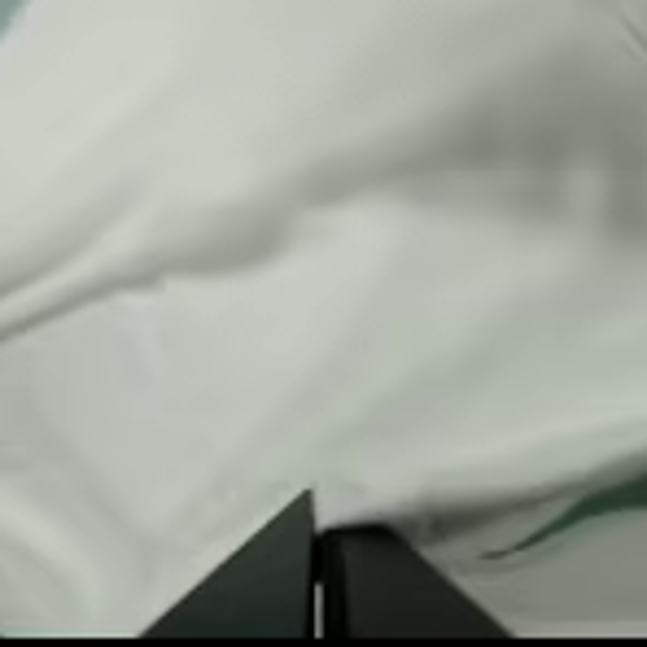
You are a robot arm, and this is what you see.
Distance of the spot at (356, 548) from camera < 36 centimetres? Return a boolean. Answer: True
I'd like the distance from the camera to the spot at (299, 561). I need it in centimetres. Say it as you would aloud. Answer: Sixteen centimetres.
delta depth the spot at (351, 522) vs the spot at (238, 566) in centimetres? Say it as you would aloud. Answer: Two centimetres.
Estimate how far from the lens the spot at (356, 583) is. I need it in centimetres. Say it as you would aloud. Answer: Fifteen centimetres.
what depth is the spot at (404, 583) at
I need it in centimetres. Say it as you would aloud. Answer: Fifteen centimetres.
depth from camera for the spot at (260, 592)
I need it in centimetres. Say it as you would aloud. Answer: Fourteen centimetres.
